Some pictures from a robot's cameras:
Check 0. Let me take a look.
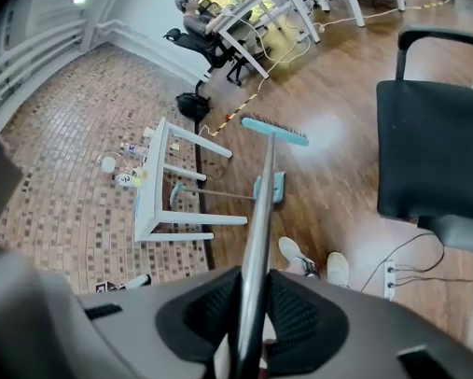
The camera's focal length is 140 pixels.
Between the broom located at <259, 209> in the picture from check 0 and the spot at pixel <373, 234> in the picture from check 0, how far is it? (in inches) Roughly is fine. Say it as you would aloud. thirty-two inches
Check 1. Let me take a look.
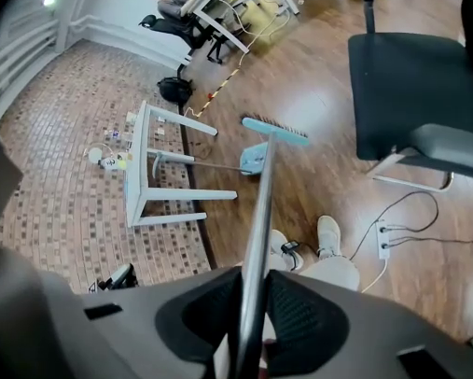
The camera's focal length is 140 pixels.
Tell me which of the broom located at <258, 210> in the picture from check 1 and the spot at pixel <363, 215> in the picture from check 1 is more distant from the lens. the spot at pixel <363, 215> in the picture from check 1
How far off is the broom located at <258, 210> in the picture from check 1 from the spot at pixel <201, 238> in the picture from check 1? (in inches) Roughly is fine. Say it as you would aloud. fifty-seven inches
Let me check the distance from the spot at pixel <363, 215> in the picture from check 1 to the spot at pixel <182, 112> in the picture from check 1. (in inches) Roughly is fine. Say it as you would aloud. one hundred four inches
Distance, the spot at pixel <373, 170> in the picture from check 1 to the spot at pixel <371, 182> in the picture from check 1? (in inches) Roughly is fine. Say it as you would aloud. ten inches
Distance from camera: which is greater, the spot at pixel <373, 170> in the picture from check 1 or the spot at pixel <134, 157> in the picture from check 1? the spot at pixel <134, 157> in the picture from check 1
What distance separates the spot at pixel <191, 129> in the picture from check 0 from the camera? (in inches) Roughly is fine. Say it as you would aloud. eighty-six inches
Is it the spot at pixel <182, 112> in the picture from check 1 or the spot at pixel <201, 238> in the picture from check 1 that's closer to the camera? the spot at pixel <201, 238> in the picture from check 1
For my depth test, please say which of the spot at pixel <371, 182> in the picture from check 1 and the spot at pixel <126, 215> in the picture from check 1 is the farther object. the spot at pixel <126, 215> in the picture from check 1
